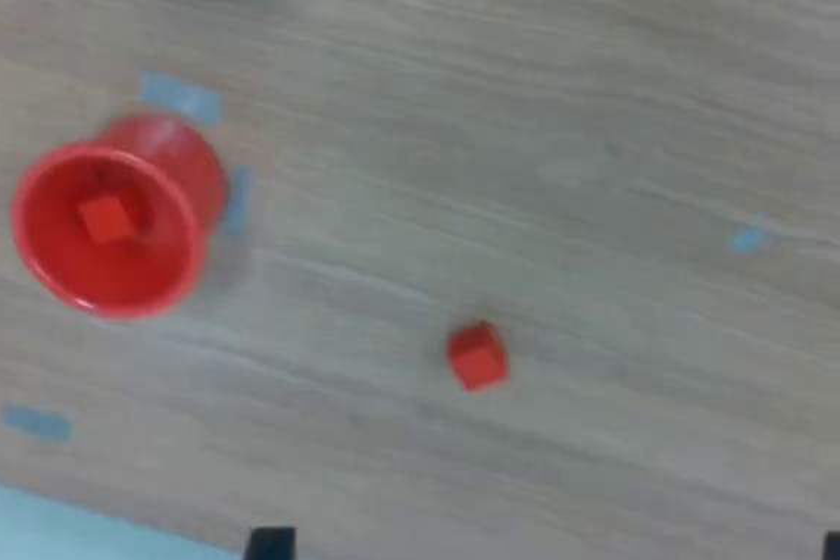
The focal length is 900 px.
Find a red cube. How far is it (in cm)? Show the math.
Location: (475, 346)
Edge pixels: (467, 327), (487, 385)
Apparent size = √((487 - 467)² + (385 - 327)²) = 61 px
Real size ≈ 3.5 cm
Depth = focal length × real size / apparent size = 900 × 3.5 / 61 = 51.6 cm
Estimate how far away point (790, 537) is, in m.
0.559
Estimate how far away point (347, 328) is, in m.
0.531
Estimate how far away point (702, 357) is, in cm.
50.8
